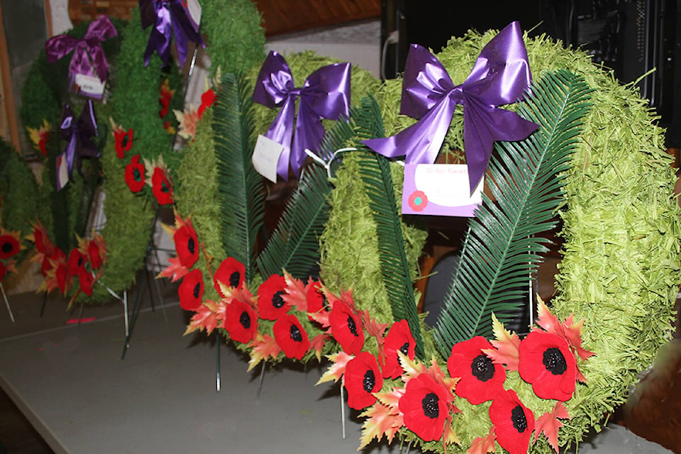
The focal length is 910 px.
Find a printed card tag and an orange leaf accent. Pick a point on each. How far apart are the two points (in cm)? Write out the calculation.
Printed card tag: at (439, 190), depth ≈ 105.5 cm
Orange leaf accent: at (504, 346), depth ≈ 99.2 cm
Offset across the image ≈ 18.5 cm
Depth offset = 105.5 - 99.2 = 6.3 cm
Straight-line distance = sqrt(offset across the image^2 + depth offset^2) = sqrt(18.5^2 + 6.3^2) = 19.5 cm
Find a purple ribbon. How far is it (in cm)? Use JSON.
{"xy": [475, 100], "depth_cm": 102.7}
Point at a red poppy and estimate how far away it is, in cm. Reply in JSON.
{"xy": [547, 365], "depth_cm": 97.0}
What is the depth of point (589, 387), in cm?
97.0
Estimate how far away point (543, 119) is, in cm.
100.1
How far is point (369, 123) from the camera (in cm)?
116.1
